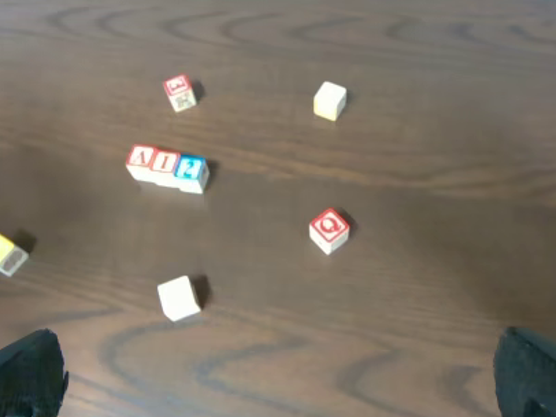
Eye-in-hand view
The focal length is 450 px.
State the lateral offset of the block @ column 329, row 228 with respect to the gripper tips.
Answer:
5.6 centimetres right
Ignoring left-right and up-down, how far ahead of the fingers along the tool axis is the block @ column 329, row 228?
Answer:
33.0 centimetres
